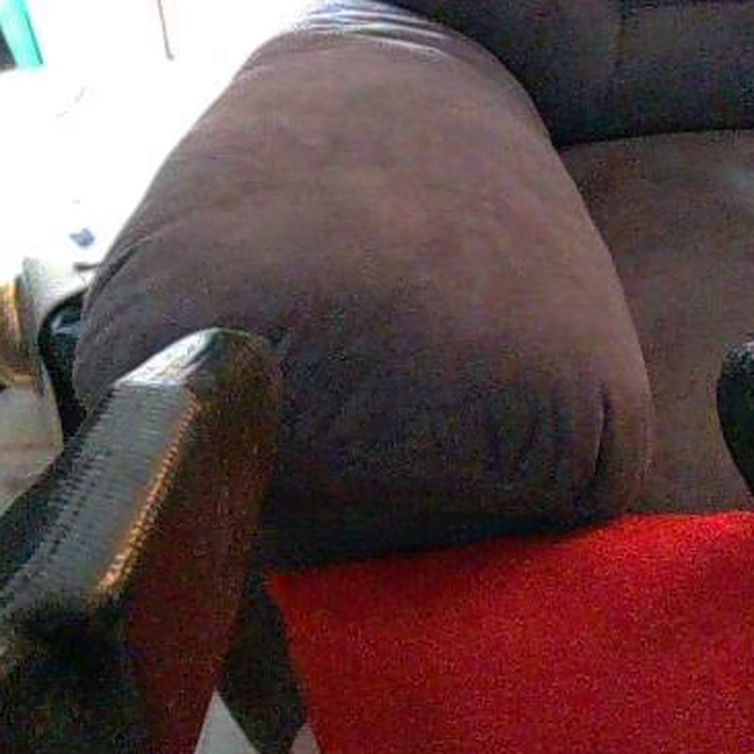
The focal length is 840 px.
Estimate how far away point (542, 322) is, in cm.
35.6
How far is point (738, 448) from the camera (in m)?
0.103
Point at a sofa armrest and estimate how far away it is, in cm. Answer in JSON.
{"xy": [371, 209], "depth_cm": 36.8}
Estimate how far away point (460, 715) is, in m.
0.347
